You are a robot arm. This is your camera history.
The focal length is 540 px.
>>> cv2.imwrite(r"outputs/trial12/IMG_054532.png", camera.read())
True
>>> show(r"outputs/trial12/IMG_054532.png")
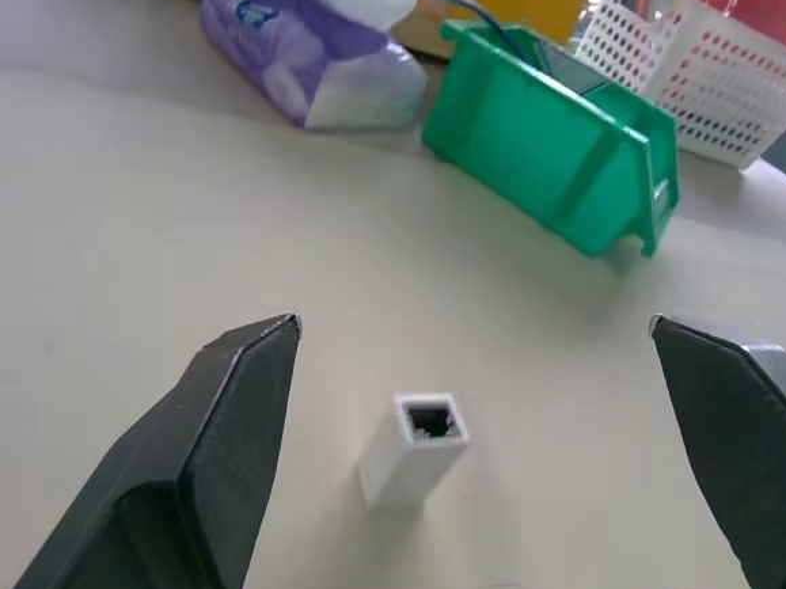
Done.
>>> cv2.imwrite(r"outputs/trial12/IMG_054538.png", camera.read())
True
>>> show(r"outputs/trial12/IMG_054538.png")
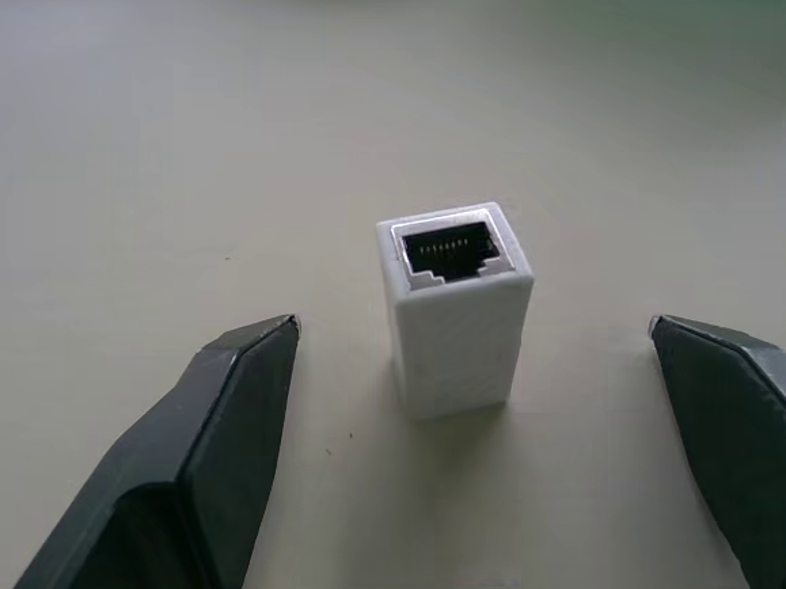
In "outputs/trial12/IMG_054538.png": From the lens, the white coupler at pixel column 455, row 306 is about 8.0cm away.
